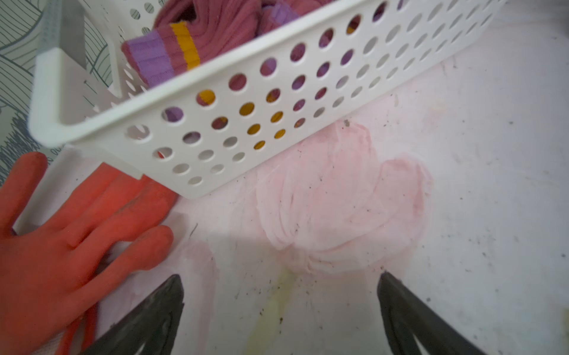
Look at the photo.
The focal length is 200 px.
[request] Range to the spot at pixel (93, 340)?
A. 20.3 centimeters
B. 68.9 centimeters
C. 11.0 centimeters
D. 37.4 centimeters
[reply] C. 11.0 centimeters
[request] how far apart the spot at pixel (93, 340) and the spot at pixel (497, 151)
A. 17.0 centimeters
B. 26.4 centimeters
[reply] B. 26.4 centimeters
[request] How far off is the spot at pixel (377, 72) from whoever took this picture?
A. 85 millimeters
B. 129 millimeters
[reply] B. 129 millimeters
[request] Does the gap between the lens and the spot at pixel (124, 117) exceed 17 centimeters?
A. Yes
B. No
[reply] B. No
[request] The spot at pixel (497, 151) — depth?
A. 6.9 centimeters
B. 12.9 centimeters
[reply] B. 12.9 centimeters
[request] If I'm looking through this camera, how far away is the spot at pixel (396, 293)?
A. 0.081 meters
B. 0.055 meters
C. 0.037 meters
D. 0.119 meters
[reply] A. 0.081 meters
